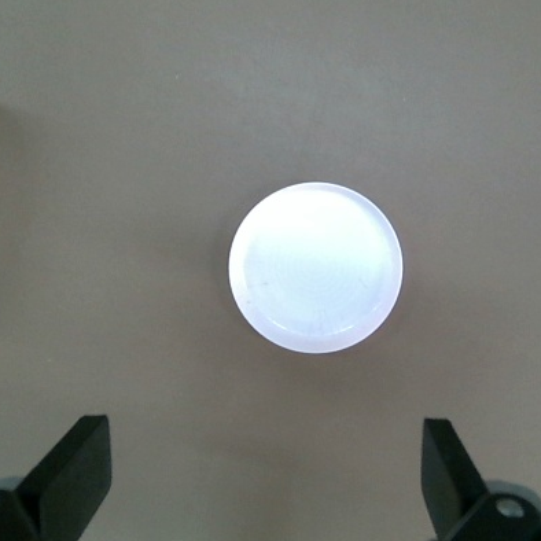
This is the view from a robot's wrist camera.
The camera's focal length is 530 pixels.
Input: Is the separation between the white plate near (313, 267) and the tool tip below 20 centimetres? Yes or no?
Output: No
